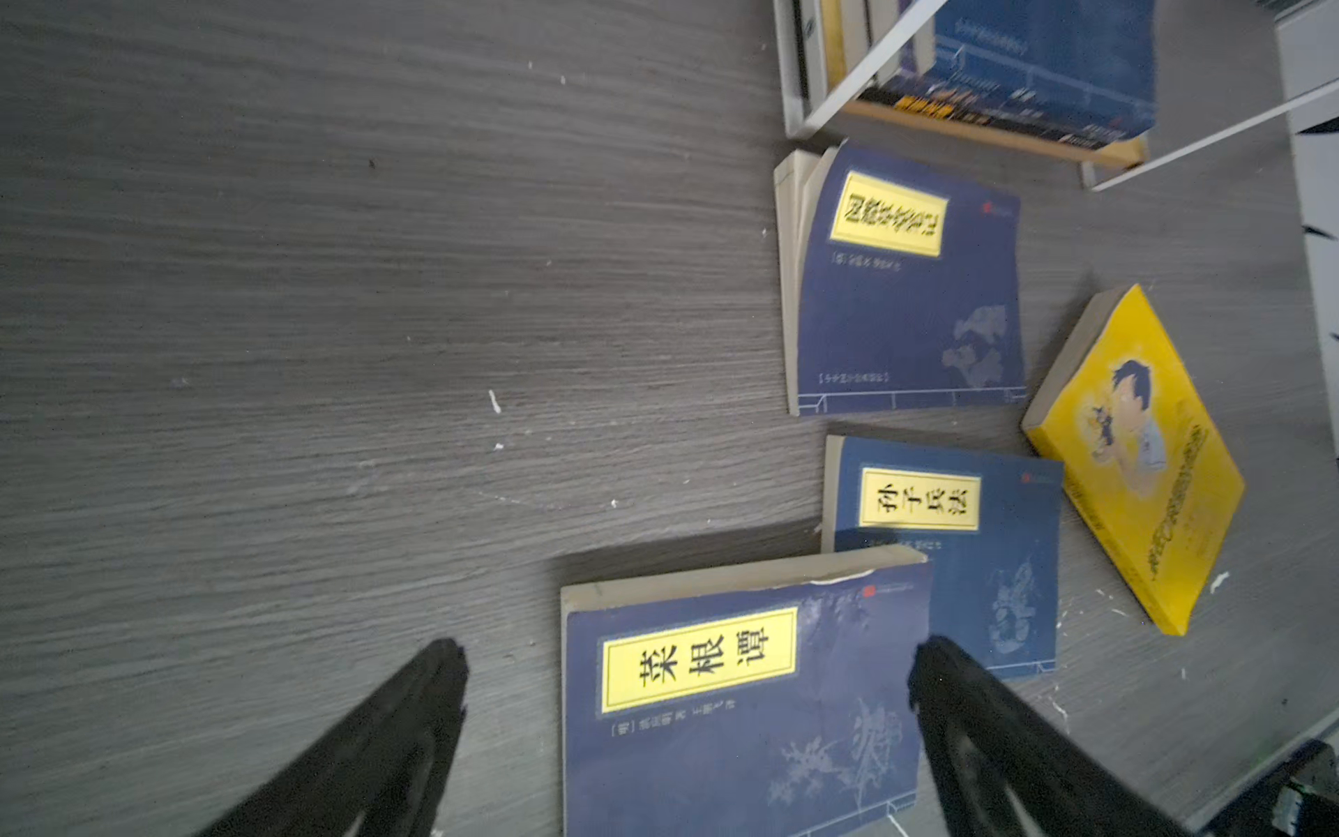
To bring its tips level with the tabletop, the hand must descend 0.125 metres.
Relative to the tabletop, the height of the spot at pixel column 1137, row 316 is 0.024 metres.
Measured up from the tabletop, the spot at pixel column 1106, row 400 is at 0.016 metres.
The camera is 0.216 metres above the tabletop.
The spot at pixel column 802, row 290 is 0.018 metres above the tabletop.
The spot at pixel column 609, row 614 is 0.022 metres above the tabletop.
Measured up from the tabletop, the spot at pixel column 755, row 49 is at 0.000 metres.
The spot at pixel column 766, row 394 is 0.000 metres above the tabletop.
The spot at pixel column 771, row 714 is 0.015 metres above the tabletop.
